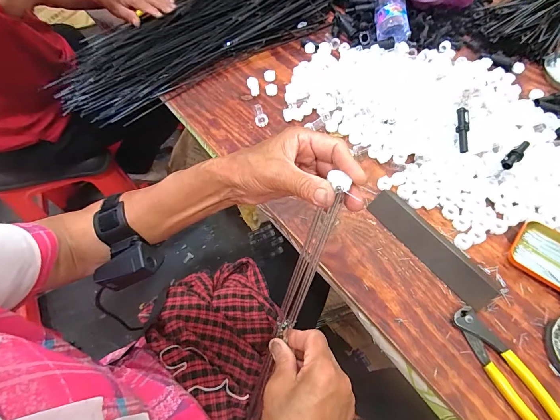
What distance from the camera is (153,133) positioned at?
1042mm

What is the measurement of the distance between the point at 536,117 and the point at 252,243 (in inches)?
34.93

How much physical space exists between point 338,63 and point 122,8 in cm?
46.6

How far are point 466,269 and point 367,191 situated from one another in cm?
17.5

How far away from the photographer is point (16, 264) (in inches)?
10.79

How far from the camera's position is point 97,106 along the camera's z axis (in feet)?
2.020

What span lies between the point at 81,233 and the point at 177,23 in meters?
0.512

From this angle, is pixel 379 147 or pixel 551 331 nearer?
pixel 551 331

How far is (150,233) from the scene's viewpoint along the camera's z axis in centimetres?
35.4

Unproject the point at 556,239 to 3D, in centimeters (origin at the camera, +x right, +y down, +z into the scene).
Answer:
(38.1, 4.1, 41.5)

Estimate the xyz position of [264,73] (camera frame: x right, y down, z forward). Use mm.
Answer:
(-29, -272, 632)

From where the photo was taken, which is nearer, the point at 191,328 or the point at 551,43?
the point at 191,328

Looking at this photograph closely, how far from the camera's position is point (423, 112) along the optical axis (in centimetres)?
53.6

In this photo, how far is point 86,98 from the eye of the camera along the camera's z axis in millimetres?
620

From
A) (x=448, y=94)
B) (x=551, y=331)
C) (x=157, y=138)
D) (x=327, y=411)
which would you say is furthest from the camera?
(x=157, y=138)

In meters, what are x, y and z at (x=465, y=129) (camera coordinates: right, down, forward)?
(0.302, -0.131, 0.497)

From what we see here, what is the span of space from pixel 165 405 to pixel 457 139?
560 mm

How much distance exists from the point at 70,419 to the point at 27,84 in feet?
2.301

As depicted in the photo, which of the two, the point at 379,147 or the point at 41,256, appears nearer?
the point at 41,256

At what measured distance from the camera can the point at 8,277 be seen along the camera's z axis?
10.50 inches

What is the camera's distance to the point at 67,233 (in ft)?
1.133

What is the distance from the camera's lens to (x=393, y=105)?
537 mm

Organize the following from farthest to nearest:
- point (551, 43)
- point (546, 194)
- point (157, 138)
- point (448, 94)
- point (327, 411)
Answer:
1. point (157, 138)
2. point (551, 43)
3. point (448, 94)
4. point (546, 194)
5. point (327, 411)
